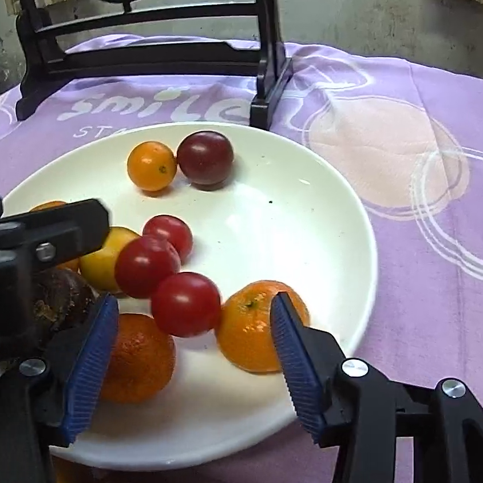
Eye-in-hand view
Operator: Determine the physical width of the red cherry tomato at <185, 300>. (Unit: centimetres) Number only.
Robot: 3.1
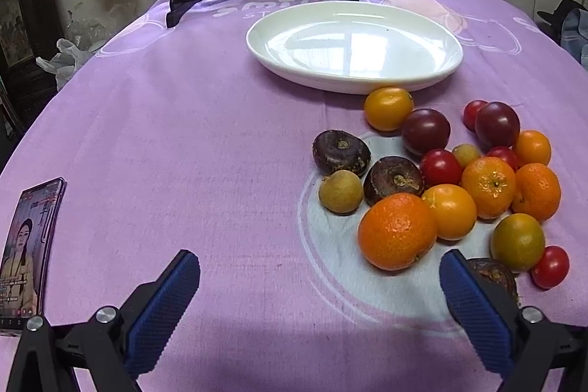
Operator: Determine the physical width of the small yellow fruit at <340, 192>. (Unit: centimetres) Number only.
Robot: 2.7
